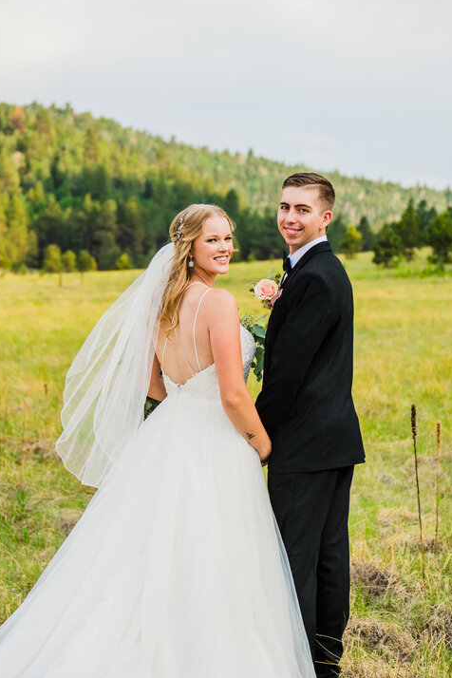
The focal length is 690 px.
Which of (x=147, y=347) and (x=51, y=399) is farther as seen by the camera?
(x=51, y=399)

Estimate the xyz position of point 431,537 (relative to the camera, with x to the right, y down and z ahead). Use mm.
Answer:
(1770, 1715, 5979)

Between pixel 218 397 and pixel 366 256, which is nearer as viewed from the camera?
pixel 218 397

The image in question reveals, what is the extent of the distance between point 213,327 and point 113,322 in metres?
0.91

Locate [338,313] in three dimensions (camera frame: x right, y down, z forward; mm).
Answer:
(551, -123, 3422)

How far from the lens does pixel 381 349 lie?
53.9ft

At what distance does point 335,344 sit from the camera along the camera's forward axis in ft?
11.5

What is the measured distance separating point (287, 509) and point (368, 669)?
4.05ft

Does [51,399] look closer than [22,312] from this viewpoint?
Yes

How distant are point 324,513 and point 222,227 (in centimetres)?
157

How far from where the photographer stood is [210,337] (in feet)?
11.3

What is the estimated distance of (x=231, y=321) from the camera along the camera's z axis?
133 inches

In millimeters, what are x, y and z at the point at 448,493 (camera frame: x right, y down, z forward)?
(2335, 1621, 7297)

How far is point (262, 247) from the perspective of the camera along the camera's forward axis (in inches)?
3081

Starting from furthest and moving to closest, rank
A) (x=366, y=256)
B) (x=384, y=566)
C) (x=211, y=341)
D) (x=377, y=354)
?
(x=366, y=256) > (x=377, y=354) > (x=384, y=566) > (x=211, y=341)

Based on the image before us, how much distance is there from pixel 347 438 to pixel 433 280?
36.6m

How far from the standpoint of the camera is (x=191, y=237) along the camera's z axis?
3.52 metres

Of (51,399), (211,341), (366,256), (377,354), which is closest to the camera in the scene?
(211,341)

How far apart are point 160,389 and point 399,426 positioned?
6.62 metres

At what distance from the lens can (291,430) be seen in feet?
11.6

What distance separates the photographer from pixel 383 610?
15.9ft

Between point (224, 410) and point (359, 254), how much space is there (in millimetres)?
67691

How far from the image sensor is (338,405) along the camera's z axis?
3.53 meters
